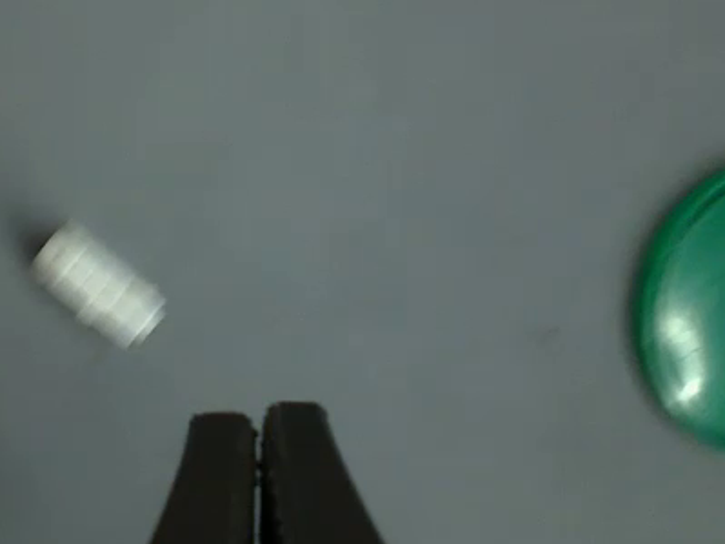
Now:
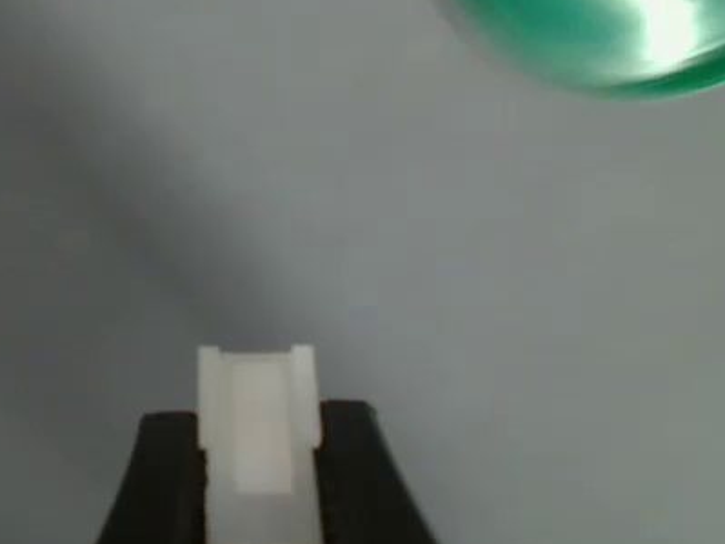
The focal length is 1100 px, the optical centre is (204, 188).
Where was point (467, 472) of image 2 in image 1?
out of view
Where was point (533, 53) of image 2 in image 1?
[706, 399]
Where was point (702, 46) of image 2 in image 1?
out of view
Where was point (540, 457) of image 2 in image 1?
out of view
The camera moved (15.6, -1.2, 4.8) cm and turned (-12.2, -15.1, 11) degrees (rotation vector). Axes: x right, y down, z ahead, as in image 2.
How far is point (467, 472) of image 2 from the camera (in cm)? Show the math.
Match in image 1: out of view, so can't triangulate
Depth ≈ 25.0 cm
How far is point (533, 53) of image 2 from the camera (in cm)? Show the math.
Match in image 1: (706, 399)
Lens distortion: small
Without the rotation = (706, 399) rotated by (12.2, 15.1, -11) degrees = (1121, 31)
Shift in x = 1121 − 533 = 588 px
Pixels from centre = 1121 − 204 = 917 px
Depth = (focal length × move right − pixels from centre × move ahead) / shift = (1100 × 15.6 − 917 × 4.8) / 588 = (17160 − 4401.6) / 588 = 12758.4 / 588 = 21.7 cm
